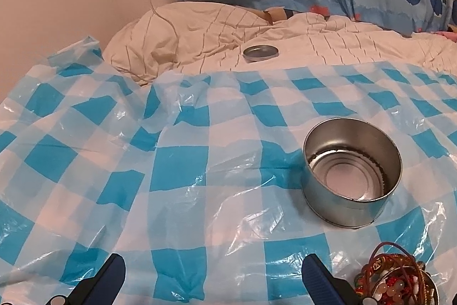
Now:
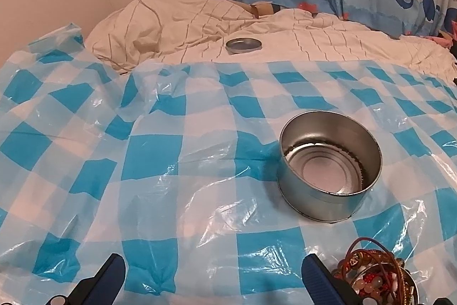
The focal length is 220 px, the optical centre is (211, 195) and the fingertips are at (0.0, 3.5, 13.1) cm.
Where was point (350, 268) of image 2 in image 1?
[373, 273]
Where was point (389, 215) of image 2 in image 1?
[410, 218]
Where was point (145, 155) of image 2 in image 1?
[172, 166]
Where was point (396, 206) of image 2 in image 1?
[417, 209]
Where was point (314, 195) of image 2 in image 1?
[337, 201]
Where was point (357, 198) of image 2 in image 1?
[379, 204]
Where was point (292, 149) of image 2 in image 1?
[315, 156]
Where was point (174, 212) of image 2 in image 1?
[203, 222]
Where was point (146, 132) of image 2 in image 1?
[171, 143]
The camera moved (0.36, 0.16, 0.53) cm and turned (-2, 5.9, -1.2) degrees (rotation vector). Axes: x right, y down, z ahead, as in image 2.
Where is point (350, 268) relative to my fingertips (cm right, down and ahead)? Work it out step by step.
Same point in image 1: (373, 273)
Lens distortion: too large to triangulate
Depth by eye ≈ 13.2 cm
Right of the camera ≈ 10.2 cm
Down from the camera ≈ 5.4 cm
Offset = (right, down, depth) − fingertips = (10.2, 5.4, 13.2) − (0.0, 3.5, 13.1) = (10.2, 1.9, 0.1) cm
Between the fingers? no
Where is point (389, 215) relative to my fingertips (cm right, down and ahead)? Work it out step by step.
Same point in image 1: (410, 218)
Lens distortion: too large to triangulate
Depth by eye ≈ 15.9 cm
Right of the camera ≈ 17.0 cm
Down from the camera ≈ 2.0 cm
Offset = (right, down, depth) − fingertips = (17.0, 2.0, 15.9) − (0.0, 3.5, 13.1) = (17.0, -1.5, 2.8) cm
Between the fingers? no
